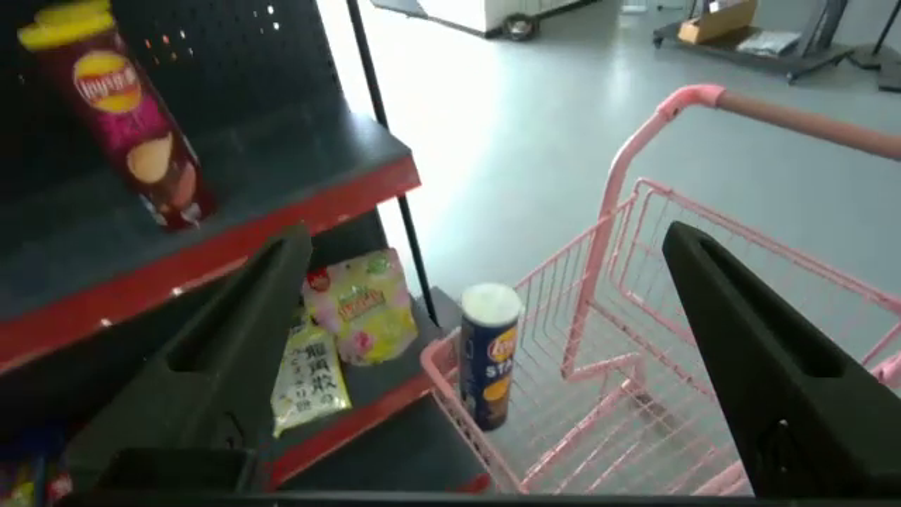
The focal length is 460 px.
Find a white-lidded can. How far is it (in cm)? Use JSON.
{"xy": [487, 352], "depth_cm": 52.8}
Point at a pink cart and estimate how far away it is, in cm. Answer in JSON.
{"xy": [790, 120], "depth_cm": 58.2}
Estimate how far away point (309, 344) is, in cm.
87.5
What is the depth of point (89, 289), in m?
0.455
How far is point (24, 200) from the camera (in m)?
0.642
